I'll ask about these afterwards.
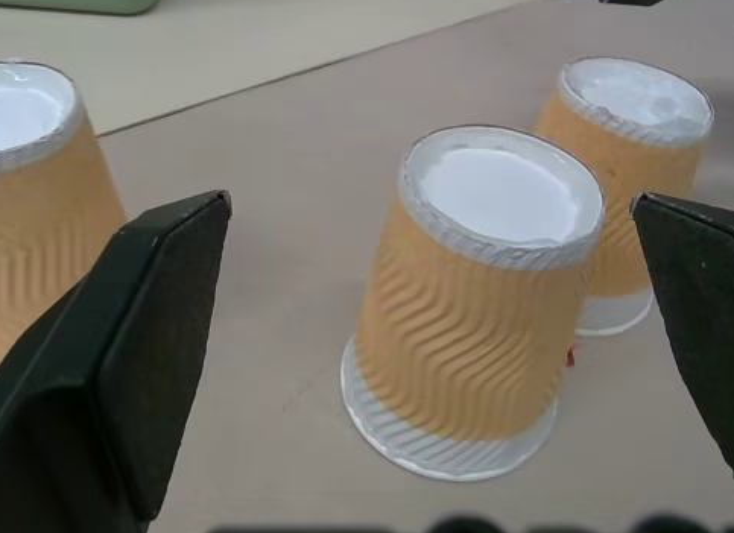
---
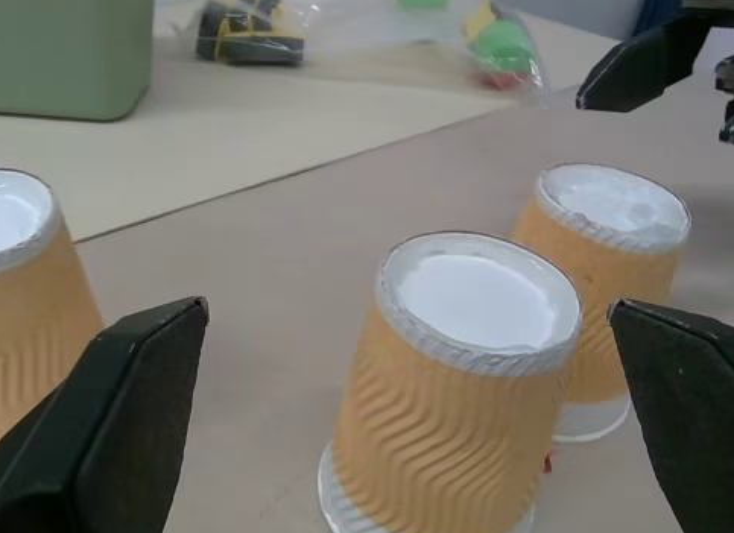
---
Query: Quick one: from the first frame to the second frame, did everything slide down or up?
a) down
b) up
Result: a) down
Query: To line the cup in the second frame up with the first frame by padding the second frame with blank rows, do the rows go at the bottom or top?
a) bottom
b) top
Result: a) bottom
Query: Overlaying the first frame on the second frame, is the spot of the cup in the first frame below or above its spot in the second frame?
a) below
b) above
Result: b) above
